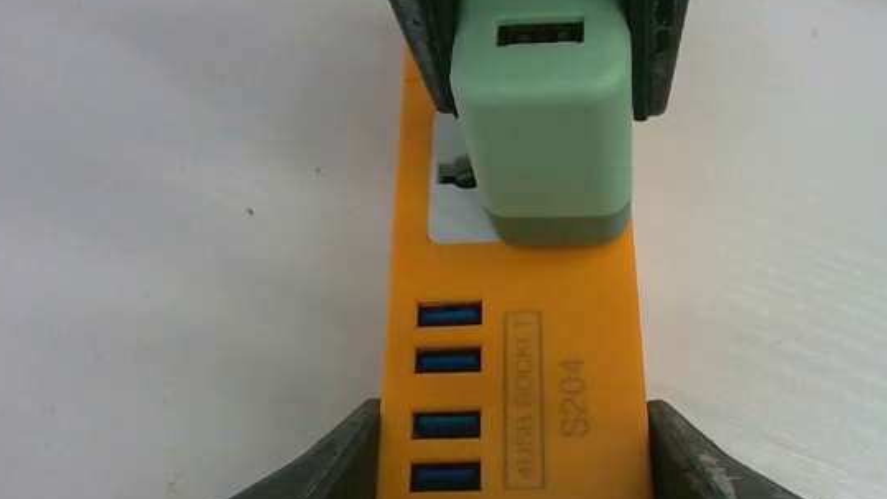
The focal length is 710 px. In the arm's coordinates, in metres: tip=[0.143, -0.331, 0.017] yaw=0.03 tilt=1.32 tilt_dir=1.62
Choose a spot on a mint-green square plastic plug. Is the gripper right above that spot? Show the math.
Mint-green square plastic plug: pixel (542, 111)
Where the gripper would land: (520, 415)
Error right in the picture ≈ 0.007 m
Error up in the picture ≈ 0.025 m
Picture right, in the arm's axes = (cos(yaw), sin(yaw)) = (cos(0.03), sin(0.03)) = (1.000, 0.030)
Picture up, in the arm's axes = (-sin(yaw), cos(yaw)) = (-0.030, 1.000)
Move = error right × picture right + error up × picture up = 0.007 × (1.000, 0.030) + 0.025 × (-0.030, 1.000) = (0.006, 0.025) m
Goal = tip + move = (0.143, -0.331) + (0.006, 0.025) = (0.149, -0.306) m
Distance to move = √(0.006² + 0.025²) = 0.026 m
Lined up (within 0.02 m)? 0.026 ≥ 0.02, so no
